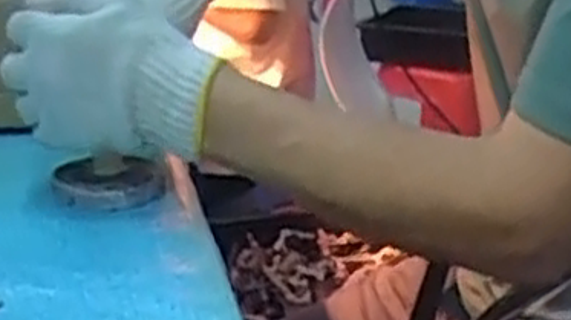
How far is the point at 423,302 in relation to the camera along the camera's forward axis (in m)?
0.89

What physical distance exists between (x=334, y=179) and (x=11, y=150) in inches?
13.12

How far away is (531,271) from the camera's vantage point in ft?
1.98

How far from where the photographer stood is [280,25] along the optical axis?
1.43 metres

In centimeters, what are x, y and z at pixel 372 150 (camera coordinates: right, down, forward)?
(5.0, -0.5, 61.9)

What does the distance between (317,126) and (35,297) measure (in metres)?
0.19

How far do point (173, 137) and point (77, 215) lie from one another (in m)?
0.09

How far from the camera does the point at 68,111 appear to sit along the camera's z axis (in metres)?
0.71

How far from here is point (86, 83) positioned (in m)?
0.69

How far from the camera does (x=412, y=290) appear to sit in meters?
0.90

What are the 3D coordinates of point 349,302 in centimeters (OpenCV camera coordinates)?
(5.6, 12.4, 93.6)

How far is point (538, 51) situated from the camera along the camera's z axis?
583mm

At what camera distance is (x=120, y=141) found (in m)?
0.74

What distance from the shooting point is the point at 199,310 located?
59.1 cm

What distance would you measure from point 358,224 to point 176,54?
166mm

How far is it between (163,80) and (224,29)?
60.0cm

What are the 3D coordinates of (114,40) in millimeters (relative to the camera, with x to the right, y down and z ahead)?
(-108, -75, 672)

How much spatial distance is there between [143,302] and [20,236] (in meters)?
0.13
